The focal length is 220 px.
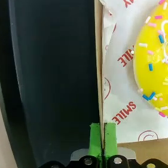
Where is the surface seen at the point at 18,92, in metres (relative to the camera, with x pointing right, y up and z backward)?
(-0.051, -0.007, -0.164)

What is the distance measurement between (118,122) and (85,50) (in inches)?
2.25

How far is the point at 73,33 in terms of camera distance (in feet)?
0.501

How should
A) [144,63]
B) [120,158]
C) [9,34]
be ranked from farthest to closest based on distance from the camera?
1. [9,34]
2. [144,63]
3. [120,158]

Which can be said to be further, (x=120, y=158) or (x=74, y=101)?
(x=74, y=101)

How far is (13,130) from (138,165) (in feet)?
0.347

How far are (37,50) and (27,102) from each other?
0.137ft

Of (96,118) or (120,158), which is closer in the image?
(120,158)

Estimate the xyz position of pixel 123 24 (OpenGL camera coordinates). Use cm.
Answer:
(2.6, 3.9, -13.5)

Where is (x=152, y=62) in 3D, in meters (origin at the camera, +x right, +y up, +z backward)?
(0.040, 0.012, -0.121)

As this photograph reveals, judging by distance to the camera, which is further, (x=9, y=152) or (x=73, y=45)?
(x=9, y=152)

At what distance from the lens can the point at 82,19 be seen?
150 mm

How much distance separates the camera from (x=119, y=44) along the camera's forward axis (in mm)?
138

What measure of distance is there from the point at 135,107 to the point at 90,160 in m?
0.064

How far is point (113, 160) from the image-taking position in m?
0.098

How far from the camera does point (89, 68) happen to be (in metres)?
0.160

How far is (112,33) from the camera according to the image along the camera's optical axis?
136 mm

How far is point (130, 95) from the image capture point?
14.8 centimetres

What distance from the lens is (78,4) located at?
14.7 cm

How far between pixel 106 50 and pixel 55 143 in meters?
0.089

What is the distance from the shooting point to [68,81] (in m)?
0.162

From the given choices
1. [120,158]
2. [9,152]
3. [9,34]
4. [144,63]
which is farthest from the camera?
[9,152]

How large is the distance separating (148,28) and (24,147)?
0.444ft
